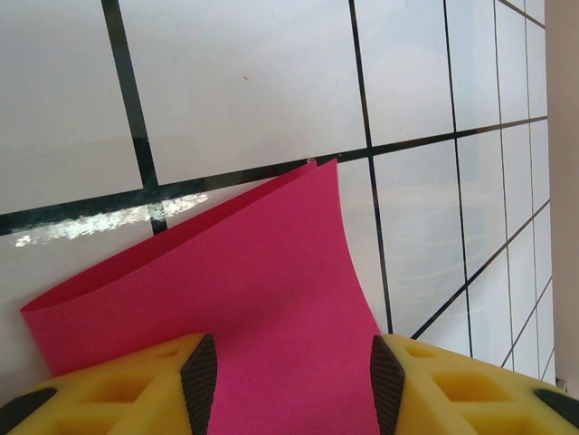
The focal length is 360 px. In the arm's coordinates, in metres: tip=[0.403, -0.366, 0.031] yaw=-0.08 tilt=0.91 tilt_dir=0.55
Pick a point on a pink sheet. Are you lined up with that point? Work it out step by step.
Pink sheet: at (256, 272)
Spot straight below the gripper: (246, 334)
Error right in the image ≈ 0.004 m
Error up in the image ≈ 0.018 m
Image right, in the arm's axes = (cos(yaw), sin(yaw)) = (cos(-0.08), sin(-0.08)) = (0.997, -0.080)
Image up, in the arm's axes = (-sin(yaw), cos(yaw)) = (0.080, 0.997)
Move = error right × image right + error up × image up = 0.004 × (0.997, -0.080) + 0.018 × (0.080, 0.997) = (0.005, 0.018) m
Goal = tip + move = (0.403, -0.366) + (0.005, 0.018) = (0.408, -0.348) m
Length of the move = √(0.005² + 0.018²) = 0.019 m
Lined up (within 0.02 m)? 0.019 < 0.02, so yes
